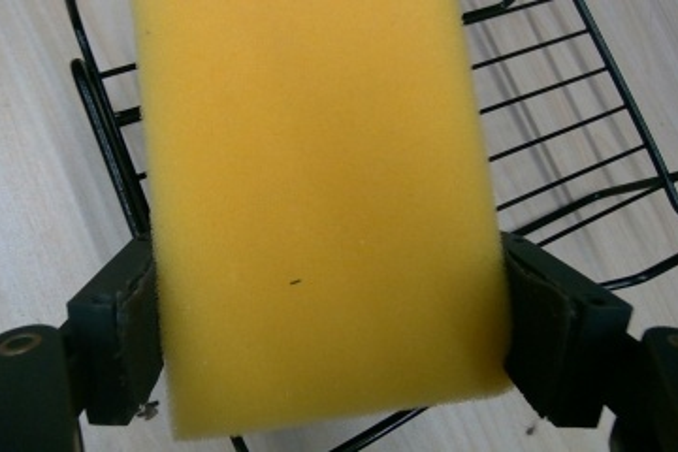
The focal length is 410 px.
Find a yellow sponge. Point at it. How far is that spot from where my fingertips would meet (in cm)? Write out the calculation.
Where the fingertips would meet: at (321, 249), depth ~ 11.2 cm
Yellow sponge: at (336, 309), depth ~ 7.9 cm
Forward = object depth - fingertip depth = 7.9 - 11.2 = -3.3 cm
Right of the fingertips ~ 0.0 cm
Down from the fingertips ~ 1.0 cm
Straight-line distance = sqrt(forward**2 + right**2 + down**2) = sqrt((-3.3)**2 + 0.0**2 + 1.0**2) = 3.4 cm
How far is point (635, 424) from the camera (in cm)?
6.1
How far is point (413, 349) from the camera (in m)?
0.08
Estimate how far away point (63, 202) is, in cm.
15.0
